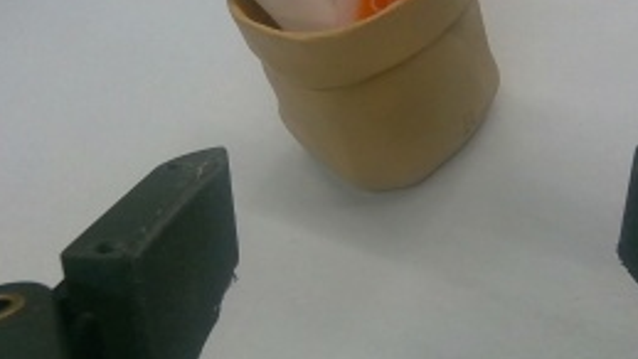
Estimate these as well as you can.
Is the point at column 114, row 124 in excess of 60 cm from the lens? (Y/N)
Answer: N
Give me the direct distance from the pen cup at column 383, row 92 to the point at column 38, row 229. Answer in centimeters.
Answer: 17.1
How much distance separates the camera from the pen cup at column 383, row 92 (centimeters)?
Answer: 16.2
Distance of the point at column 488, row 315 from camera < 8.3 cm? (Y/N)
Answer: N
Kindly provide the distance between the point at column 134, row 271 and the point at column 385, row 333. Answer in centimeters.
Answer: 11.6
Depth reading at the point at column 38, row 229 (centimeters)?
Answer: 24.8
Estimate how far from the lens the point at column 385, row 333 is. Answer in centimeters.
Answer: 17.0
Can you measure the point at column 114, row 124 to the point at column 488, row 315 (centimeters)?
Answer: 20.7
